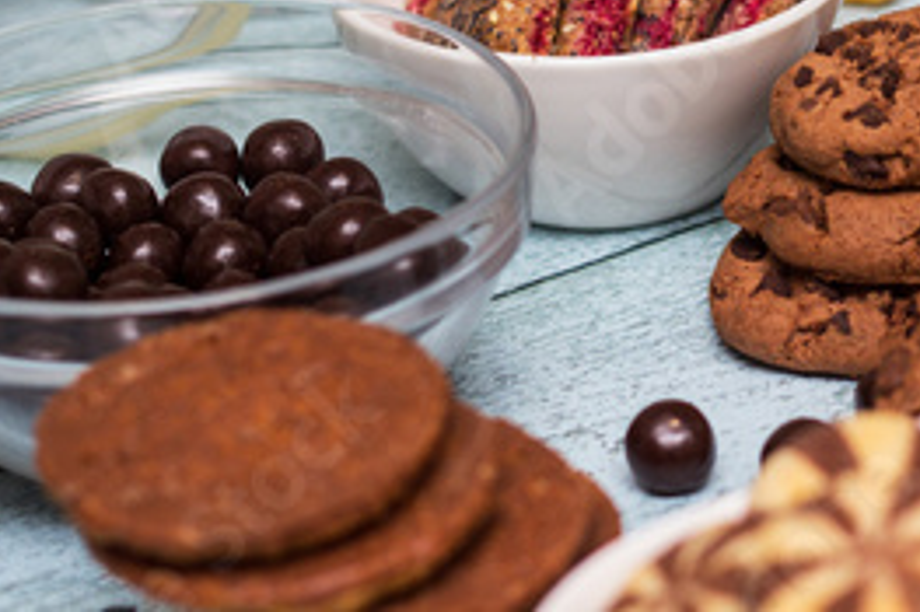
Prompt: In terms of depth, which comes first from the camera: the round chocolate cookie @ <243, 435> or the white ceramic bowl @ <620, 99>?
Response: the round chocolate cookie

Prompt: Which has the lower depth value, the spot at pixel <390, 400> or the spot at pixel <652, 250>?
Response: the spot at pixel <390, 400>

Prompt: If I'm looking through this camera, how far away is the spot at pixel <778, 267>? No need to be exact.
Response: approx. 64 cm

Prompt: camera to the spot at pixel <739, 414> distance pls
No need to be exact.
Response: approx. 63 cm

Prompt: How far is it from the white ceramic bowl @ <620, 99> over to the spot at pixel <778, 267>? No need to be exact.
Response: approx. 5 cm

